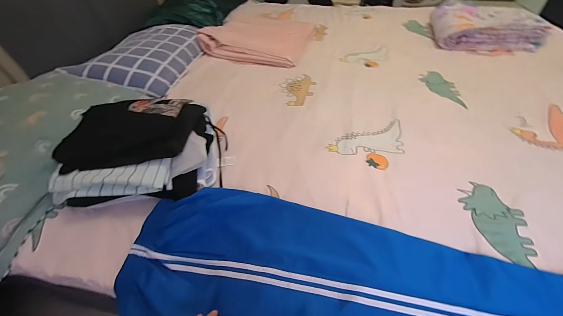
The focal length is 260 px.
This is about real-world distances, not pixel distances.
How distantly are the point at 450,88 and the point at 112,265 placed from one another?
1253 mm

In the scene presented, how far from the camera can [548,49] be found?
1242mm

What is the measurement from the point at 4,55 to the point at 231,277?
1.071m

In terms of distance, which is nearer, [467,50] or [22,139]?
[22,139]

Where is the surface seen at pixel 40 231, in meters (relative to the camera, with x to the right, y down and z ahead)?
(-0.574, 0.176, 0.624)

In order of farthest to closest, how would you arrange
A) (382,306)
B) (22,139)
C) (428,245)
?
1. (22,139)
2. (428,245)
3. (382,306)

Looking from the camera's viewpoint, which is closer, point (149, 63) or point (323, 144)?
point (323, 144)

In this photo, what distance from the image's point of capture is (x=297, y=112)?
91.4 cm

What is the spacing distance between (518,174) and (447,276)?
0.421 metres

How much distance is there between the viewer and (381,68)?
3.831ft

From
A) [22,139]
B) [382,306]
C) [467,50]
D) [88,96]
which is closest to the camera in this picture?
[382,306]

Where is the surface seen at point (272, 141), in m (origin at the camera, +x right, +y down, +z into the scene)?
(-0.027, -0.051, 0.807)

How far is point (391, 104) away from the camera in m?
0.956

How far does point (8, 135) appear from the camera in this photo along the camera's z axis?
69.2cm

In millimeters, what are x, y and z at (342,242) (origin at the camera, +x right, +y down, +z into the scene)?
(130, 179, 554)

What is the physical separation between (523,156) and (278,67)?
0.926 meters

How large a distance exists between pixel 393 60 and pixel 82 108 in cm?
126.2

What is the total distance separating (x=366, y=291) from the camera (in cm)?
51.8

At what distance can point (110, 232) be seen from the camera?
616mm

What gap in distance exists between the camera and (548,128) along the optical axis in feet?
2.802

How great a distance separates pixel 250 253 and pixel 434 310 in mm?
366

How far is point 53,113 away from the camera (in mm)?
773

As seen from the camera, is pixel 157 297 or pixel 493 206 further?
pixel 493 206
